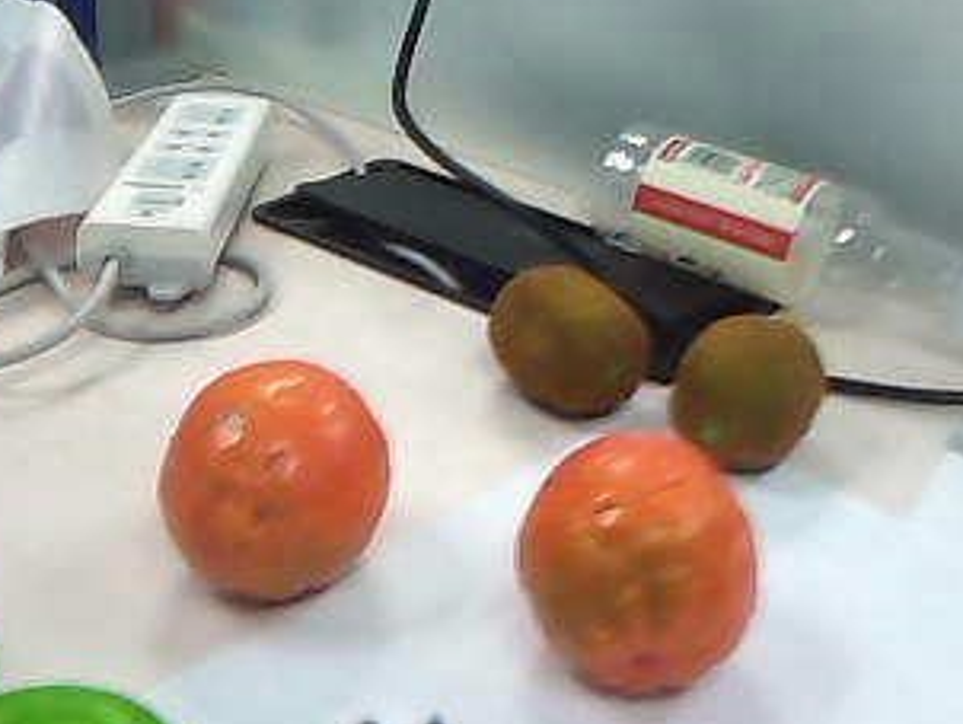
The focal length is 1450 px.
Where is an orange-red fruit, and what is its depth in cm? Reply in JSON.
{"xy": [636, 537], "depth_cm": 42.6}
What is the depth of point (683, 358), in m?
0.577
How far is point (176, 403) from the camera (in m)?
0.597
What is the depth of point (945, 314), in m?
0.650
